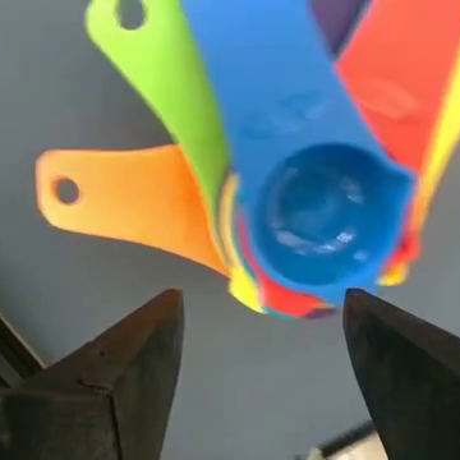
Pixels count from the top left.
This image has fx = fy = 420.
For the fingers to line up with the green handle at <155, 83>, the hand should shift 3.3 centimeters left.
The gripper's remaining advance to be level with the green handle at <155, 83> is 4.5 centimeters.
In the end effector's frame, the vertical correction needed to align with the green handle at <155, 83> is 5.6 centimeters up.
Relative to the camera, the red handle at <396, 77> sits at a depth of 13.2 centimeters.
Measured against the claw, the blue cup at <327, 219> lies right.
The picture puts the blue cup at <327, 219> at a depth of 14.4 centimeters.
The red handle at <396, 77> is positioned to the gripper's right.
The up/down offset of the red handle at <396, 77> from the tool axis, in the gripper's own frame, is 5.8 centimeters up.
